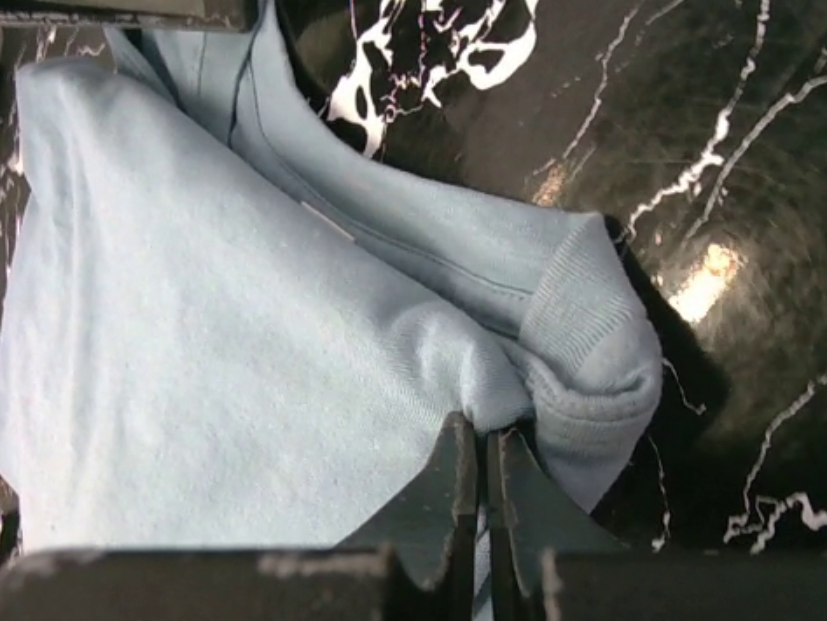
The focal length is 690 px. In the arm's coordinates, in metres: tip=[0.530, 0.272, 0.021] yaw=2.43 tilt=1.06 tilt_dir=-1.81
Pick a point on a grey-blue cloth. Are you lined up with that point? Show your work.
Grey-blue cloth: pixel (252, 315)
Where the gripper would land if it went straight down: (511, 425)
Gap right in the image ~ -0.077 m
Gap up in the image ~ 0.028 m
Image right, in the arm's axes = (cos(yaw), sin(yaw)) = (cos(2.43), sin(2.43)) = (-0.757, 0.653)
Image up, in the arm's axes = (-sin(yaw), cos(yaw)) = (-0.653, -0.757)
Move = gap right * image right + gap up * image up = -0.077 * (-0.757, 0.653) + 0.028 * (-0.653, -0.757) = (0.040, -0.071) m
New position = tip + move = (0.530, 0.272) + (0.040, -0.071) = (0.570, 0.201) m
Length of the move = sqrt(0.040**2 + (-0.071)**2) = 0.081 m
Lined up (within 0.02 m)? 0.081 >= 0.02, so no
